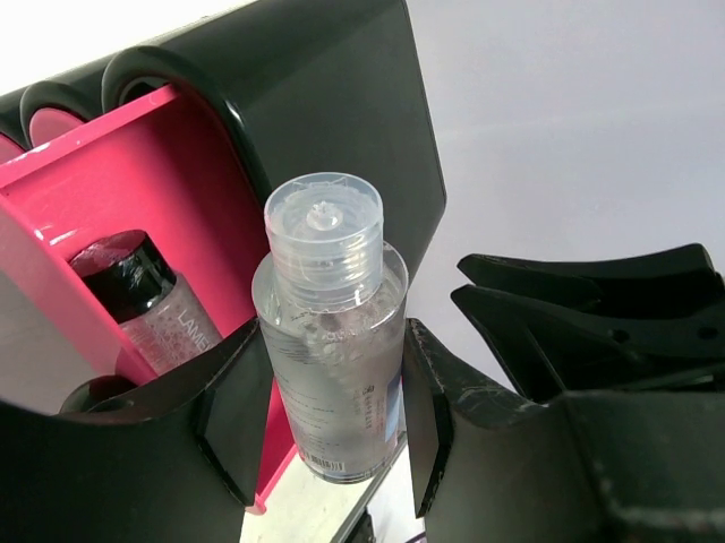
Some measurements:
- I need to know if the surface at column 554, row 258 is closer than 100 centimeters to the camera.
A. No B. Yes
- B
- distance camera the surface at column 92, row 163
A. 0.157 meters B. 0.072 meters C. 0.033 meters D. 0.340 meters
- A
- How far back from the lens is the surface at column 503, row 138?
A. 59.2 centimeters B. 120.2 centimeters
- A
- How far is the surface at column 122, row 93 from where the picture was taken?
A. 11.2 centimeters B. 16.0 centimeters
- B
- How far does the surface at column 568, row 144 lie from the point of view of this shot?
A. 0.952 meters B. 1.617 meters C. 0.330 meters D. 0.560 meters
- D
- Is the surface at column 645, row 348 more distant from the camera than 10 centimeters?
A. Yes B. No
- A
